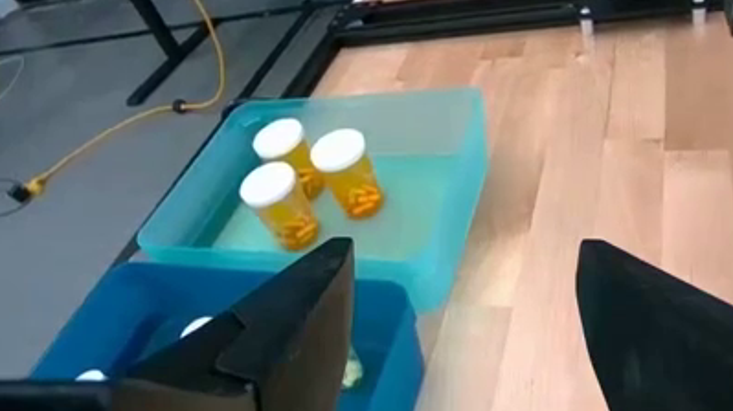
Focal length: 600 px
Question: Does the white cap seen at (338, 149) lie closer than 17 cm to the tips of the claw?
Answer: No

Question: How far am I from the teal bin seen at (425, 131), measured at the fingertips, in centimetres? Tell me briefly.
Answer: I'd put it at 43 cm.

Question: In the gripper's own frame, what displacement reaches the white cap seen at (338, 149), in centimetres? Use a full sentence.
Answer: Move the gripper 7 cm to the left, 9 cm down and 37 cm forward.

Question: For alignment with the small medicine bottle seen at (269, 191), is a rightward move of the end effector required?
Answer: No

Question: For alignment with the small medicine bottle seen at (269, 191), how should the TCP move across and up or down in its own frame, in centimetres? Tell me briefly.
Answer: Go 12 cm to the left and 12 cm down.

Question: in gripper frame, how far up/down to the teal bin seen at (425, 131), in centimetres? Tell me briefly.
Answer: You'd move 9 cm down.

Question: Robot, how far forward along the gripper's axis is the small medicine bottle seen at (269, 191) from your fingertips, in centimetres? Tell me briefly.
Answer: Still 34 cm.

